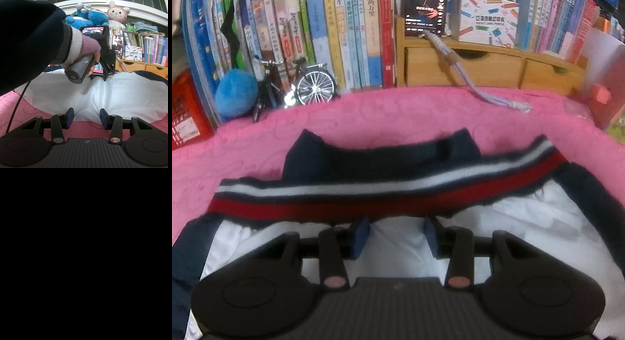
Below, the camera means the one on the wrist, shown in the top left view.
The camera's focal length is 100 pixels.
**Find the depth of the spot at pixel [8, 105].
[A] 7 inches [B] 14 inches [C] 3 inches**
[A]

**Depth of the spot at pixel [102, 6] from the viewer?
[A] 39 inches [B] 24 inches**
[B]

**Which has the lower depth value, the spot at pixel [100, 17] or the spot at pixel [17, 95]?
[A] the spot at pixel [17, 95] [B] the spot at pixel [100, 17]**
[A]

